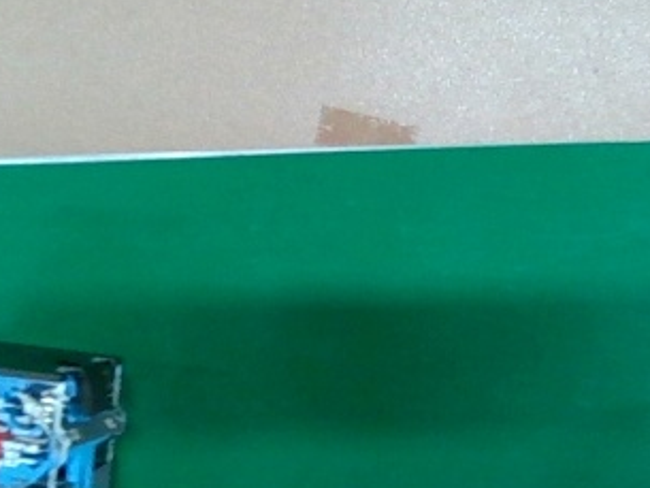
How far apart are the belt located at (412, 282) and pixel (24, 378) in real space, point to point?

3.2 inches.

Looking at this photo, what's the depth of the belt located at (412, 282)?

7.0 inches.

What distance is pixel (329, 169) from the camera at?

7.0 inches.

